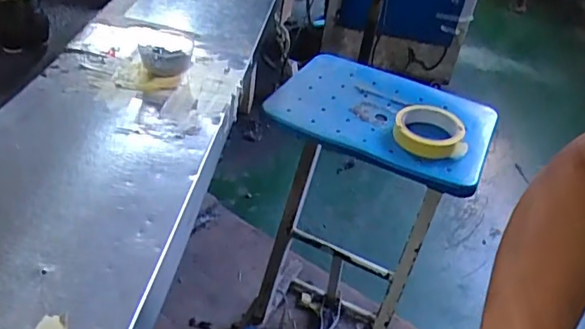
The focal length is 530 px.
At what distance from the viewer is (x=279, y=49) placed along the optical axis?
6.221 ft

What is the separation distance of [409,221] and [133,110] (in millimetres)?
1310

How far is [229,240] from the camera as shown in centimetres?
125.5

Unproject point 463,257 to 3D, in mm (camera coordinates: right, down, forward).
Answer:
(478, 260, 1465)

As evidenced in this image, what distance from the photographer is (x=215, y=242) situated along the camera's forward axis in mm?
1238

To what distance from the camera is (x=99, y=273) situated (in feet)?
1.314

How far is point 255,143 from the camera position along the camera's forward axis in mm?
1788

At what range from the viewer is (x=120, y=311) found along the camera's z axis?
15.05 inches

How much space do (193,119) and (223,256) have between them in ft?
2.283

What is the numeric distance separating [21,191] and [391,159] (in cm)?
44.4

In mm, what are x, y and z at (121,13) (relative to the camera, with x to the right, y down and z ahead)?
(-230, -204, 711)

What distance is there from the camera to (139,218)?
1.465ft

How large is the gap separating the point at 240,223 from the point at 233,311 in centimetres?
27.2

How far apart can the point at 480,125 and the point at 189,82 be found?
1.452ft

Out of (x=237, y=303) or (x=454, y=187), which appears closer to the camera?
(x=454, y=187)

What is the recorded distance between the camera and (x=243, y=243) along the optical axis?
1.259m

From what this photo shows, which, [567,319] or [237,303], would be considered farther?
[237,303]

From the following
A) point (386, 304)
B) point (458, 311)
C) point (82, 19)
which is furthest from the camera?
point (458, 311)

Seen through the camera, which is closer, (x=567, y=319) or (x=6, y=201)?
(x=567, y=319)

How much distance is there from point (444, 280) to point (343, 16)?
145.6 centimetres

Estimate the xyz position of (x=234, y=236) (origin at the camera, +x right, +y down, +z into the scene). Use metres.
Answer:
(-0.140, 0.173, 1.267)

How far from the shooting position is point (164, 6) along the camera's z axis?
2.508 feet

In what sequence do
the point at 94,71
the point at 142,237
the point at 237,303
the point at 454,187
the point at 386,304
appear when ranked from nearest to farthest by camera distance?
the point at 142,237, the point at 94,71, the point at 454,187, the point at 386,304, the point at 237,303
